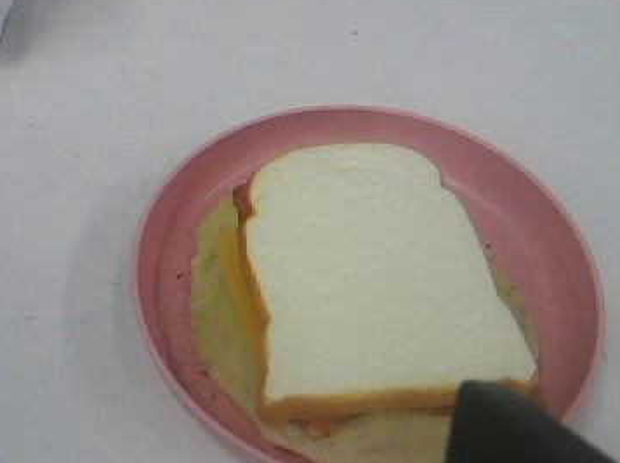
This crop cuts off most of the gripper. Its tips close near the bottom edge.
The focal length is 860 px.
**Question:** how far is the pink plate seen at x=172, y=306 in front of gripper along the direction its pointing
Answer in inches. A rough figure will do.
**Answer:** Around 11 in.

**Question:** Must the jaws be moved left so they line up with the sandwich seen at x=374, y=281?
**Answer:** No.

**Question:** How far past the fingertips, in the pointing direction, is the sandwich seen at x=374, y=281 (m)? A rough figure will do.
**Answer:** Around 0.23 m.

